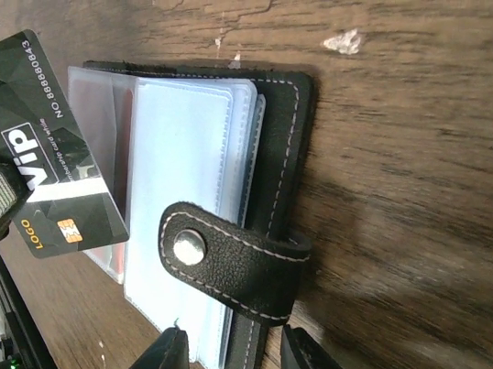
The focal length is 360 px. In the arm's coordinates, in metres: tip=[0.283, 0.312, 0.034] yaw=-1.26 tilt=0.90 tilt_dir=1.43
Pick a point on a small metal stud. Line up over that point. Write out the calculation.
Small metal stud: pixel (190, 244)
Spot straight below the gripper: (284, 329)
Gap right in the image ≈ -0.007 m
Gap up in the image ≈ 0.028 m
Image right, in the arm's axes = (cos(yaw), sin(yaw)) = (cos(-1.26), sin(-1.26)) = (0.306, -0.952)
Image up, in the arm's axes = (-sin(yaw), cos(yaw)) = (0.952, 0.306)
Move = gap right × image right + gap up × image up = -0.007 × (0.306, -0.952) + 0.028 × (0.952, 0.306) = (0.025, 0.015) m
Goal = tip + move = (0.283, 0.312) + (0.025, 0.015) = (0.308, 0.327) m
Distance to move = √(0.025² + 0.015²) = 0.029 m
Lined up before moving (within 0.02 m)? 0.029 ≥ 0.02, so no
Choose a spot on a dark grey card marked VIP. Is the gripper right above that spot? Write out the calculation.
Dark grey card marked VIP: pixel (1, 95)
Spot straight below the gripper: (284, 329)
Gap right in the image ≈ -0.091 m
Gap up in the image ≈ 0.077 m
Image right, in the arm's axes = (cos(yaw), sin(yaw)) = (cos(-1.26), sin(-1.26)) = (0.306, -0.952)
Image up, in the arm's axes = (-sin(yaw), cos(yaw)) = (0.952, 0.306)
Move = gap right × image right + gap up × image up = -0.091 × (0.306, -0.952) + 0.077 × (0.952, 0.306) = (0.045, 0.110) m
Goal = tip + move = (0.283, 0.312) + (0.045, 0.110) = (0.328, 0.422) m
Distance to move = √(0.045² + 0.110²) = 0.119 m
Lined up (within 0.02 m)? 0.119 ≥ 0.02, so no
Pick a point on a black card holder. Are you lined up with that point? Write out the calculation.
Black card holder: pixel (288, 91)
Spot straight below the gripper: (284, 329)
Gap right in the image ≈ 0.006 m
Gap up in the image ≈ 0.067 m
Image right, in the arm's axes = (cos(yaw), sin(yaw)) = (cos(-1.26), sin(-1.26)) = (0.306, -0.952)
Image up, in the arm's axes = (-sin(yaw), cos(yaw)) = (0.952, 0.306)
Move = gap right × image right + gap up × image up = 0.006 × (0.306, -0.952) + 0.067 × (0.952, 0.306) = (0.066, 0.015) m
Goal = tip + move = (0.283, 0.312) + (0.066, 0.015) = (0.349, 0.327) m
Distance to move = √(0.066² + 0.015²) = 0.068 m
Lined up (within 0.02 m)? 0.068 ≥ 0.02, so no
